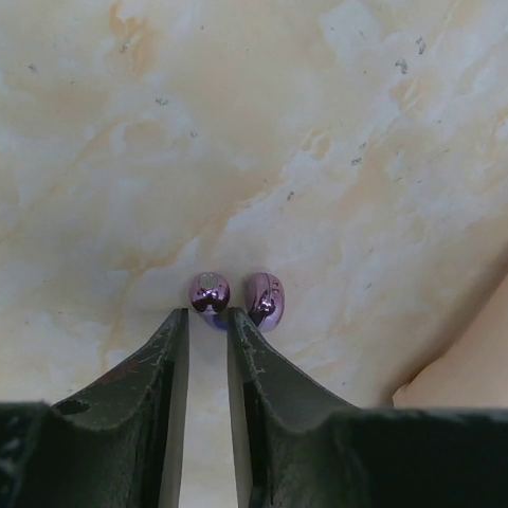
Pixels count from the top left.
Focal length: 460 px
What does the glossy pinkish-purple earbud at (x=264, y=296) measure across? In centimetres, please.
1.2 centimetres

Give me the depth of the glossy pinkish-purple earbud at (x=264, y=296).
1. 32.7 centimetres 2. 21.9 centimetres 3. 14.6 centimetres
3.

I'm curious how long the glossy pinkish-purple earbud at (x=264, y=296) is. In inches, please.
0.7 inches

